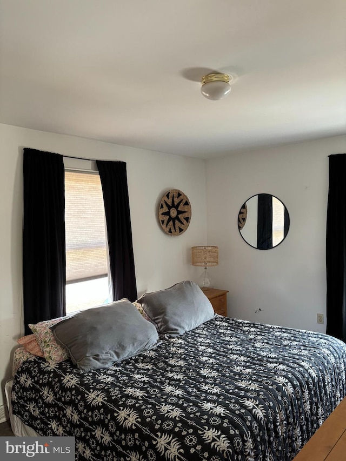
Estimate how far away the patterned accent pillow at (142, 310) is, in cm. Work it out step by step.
Edge pixels: (134, 301), (150, 321)
Physical size ~ 24.4 cm
Apparent size = sqrt((150 - 134)**2 + (321 - 301)**2) = 26 px
Focal length ~ 350 px
Distance = focal length * physical size / apparent size = 350 * 24.4 / 26 = 328.5 cm
